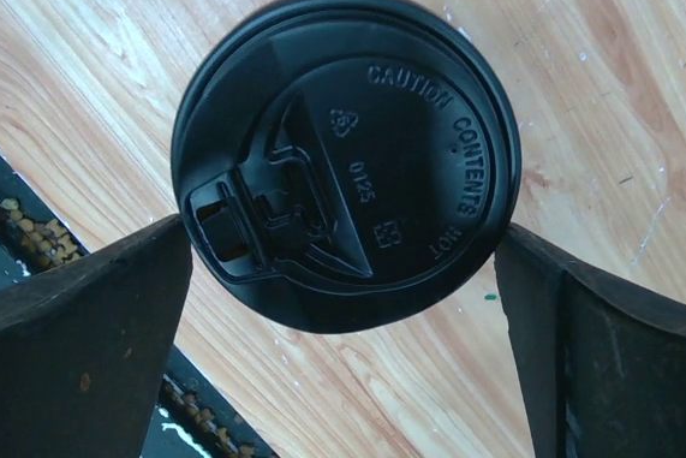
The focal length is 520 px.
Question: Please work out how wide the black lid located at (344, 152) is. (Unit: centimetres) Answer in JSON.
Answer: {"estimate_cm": 8.0}

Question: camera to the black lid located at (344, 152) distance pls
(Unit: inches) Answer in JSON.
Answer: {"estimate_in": 4.6}

